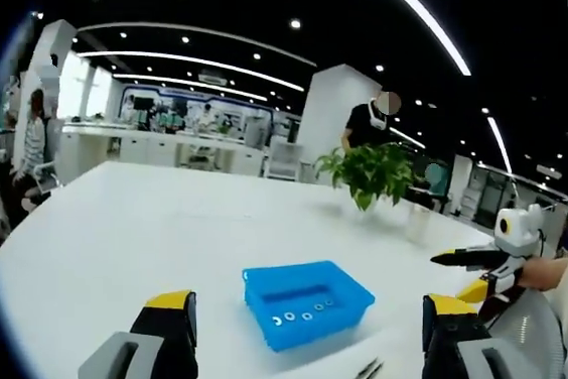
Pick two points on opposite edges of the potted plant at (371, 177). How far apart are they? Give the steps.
Real size ≈ 33.8 cm
Edges: (331, 180), (413, 175)
Apparent size = sqrt((413 - 331)^2 + (180 - 175)^2) = 82 px
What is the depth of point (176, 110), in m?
4.250
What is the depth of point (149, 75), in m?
3.742
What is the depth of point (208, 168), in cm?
409.3
